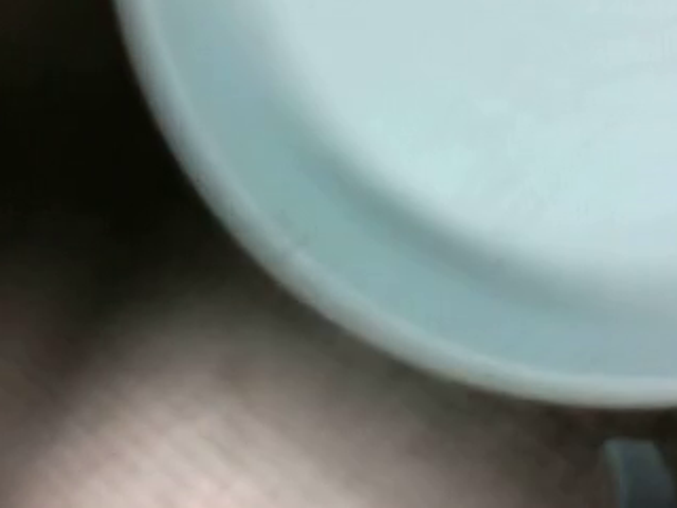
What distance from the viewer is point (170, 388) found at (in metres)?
0.253

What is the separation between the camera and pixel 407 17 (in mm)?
226

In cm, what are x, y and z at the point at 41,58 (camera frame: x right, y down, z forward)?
(-6.2, -4.1, 27.0)

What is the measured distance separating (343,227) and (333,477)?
0.150 ft

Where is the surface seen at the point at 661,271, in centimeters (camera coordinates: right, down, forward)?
(5.2, 0.3, 20.8)

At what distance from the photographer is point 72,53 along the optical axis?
26.6cm

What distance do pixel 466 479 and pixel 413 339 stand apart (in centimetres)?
2.6

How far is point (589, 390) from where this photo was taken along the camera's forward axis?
0.685 ft

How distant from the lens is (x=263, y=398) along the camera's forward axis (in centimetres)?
24.3

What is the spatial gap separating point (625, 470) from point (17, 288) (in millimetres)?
186

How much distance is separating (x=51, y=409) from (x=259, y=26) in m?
0.091

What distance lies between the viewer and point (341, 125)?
0.233 m

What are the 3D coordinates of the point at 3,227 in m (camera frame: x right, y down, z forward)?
(-0.071, -0.006, 0.274)

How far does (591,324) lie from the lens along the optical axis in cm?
21.3

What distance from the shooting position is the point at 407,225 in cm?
22.8

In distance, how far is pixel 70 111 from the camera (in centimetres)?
26.6
